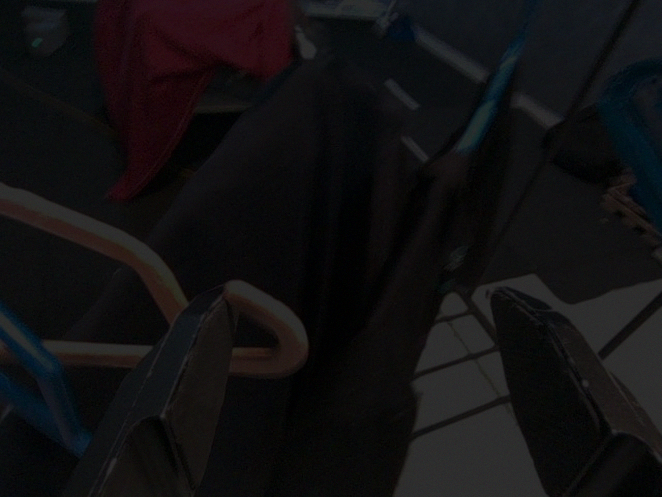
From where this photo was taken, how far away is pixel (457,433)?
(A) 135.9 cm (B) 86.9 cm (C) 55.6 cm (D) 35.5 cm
(B)
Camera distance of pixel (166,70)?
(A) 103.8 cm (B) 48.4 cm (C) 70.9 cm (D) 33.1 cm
(A)
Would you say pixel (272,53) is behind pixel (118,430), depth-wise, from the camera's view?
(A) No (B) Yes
(B)
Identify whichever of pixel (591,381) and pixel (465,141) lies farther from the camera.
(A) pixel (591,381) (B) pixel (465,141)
(B)
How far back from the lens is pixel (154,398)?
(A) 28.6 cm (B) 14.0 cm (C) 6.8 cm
(C)
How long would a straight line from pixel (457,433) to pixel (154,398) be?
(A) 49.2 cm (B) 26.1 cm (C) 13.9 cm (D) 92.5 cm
(D)
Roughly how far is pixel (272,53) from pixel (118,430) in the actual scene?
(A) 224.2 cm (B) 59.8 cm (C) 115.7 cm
(C)
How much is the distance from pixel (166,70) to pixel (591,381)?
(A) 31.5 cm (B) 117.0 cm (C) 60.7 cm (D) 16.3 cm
(B)
